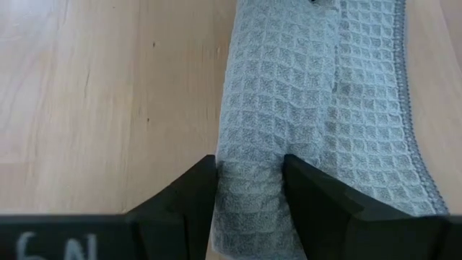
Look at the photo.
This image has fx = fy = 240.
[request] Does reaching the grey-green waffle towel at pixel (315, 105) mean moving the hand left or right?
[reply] The grey-green waffle towel? right.
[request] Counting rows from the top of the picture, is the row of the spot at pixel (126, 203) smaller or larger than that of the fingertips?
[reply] The row number is larger for the spot at pixel (126, 203).
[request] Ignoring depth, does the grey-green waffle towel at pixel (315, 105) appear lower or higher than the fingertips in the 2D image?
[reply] The grey-green waffle towel at pixel (315, 105) is higher in the 2D image.
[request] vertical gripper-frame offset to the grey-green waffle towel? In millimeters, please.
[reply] Around 26 mm up, I think.
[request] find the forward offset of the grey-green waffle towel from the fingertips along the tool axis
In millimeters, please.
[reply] 17 mm or so.
